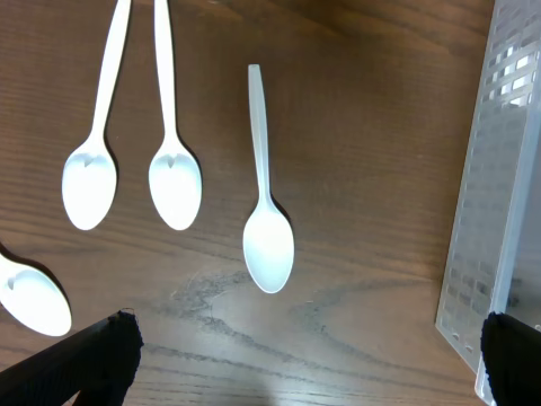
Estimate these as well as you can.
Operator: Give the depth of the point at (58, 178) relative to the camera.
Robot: Approximately 281 mm.
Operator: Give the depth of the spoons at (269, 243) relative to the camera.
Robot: Approximately 281 mm.
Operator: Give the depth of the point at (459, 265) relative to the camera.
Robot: Approximately 261 mm.
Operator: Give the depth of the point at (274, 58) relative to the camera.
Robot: Approximately 276 mm.
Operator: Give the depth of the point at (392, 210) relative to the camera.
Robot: Approximately 282 mm.
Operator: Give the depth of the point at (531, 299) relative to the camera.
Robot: Approximately 284 mm.
